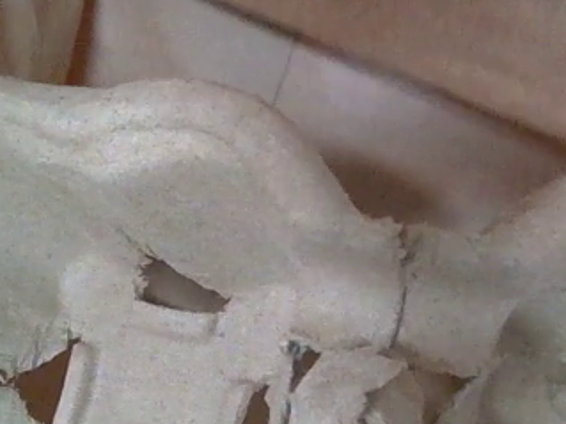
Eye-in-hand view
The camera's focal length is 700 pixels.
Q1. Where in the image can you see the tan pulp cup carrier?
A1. (206, 362)

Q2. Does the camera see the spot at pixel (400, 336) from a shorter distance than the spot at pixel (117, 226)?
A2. yes

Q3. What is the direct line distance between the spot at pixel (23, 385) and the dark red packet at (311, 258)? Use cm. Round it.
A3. not found

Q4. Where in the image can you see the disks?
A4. not in view

